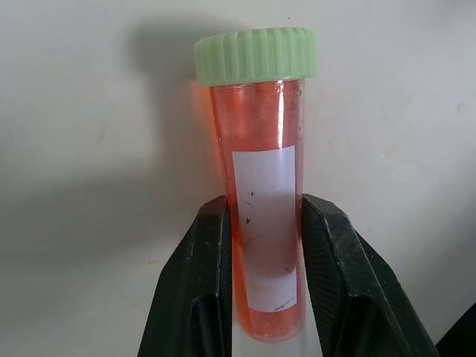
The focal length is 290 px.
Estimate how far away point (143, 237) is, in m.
0.10
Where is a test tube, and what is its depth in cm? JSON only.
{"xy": [262, 245], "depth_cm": 9.0}
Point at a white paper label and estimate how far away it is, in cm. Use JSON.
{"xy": [265, 222], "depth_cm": 8.7}
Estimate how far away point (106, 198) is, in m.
0.10
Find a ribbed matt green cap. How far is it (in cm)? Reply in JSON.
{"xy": [256, 54], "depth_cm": 7.0}
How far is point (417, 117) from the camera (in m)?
0.13
